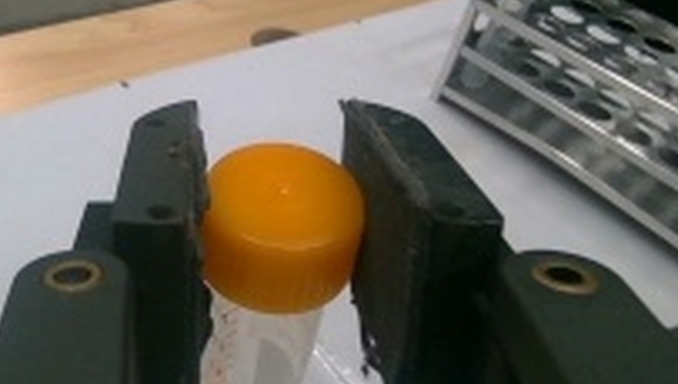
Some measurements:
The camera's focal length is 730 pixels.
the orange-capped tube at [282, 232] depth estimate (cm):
9.2
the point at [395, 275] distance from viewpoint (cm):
8.8
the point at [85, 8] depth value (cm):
174.9
